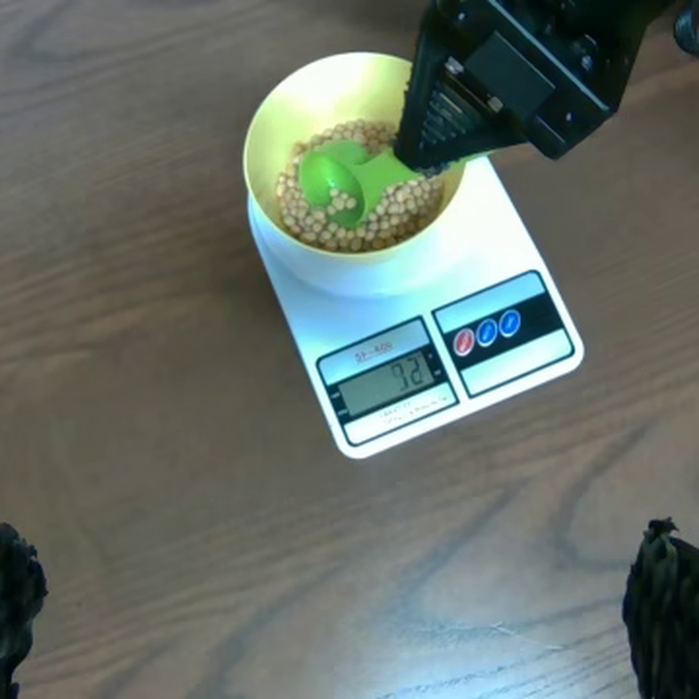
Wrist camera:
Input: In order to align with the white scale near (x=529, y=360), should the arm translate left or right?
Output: Relative to my fingers, the white scale near (x=529, y=360) is on my right.
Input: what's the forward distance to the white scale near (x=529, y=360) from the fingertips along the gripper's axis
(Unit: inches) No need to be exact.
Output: In the pointing direction, the distance still to close between the jaws and the white scale near (x=529, y=360) is 10in.
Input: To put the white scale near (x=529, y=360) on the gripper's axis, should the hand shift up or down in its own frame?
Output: In the tool frame, the vertical direction toward the white scale near (x=529, y=360) is down.
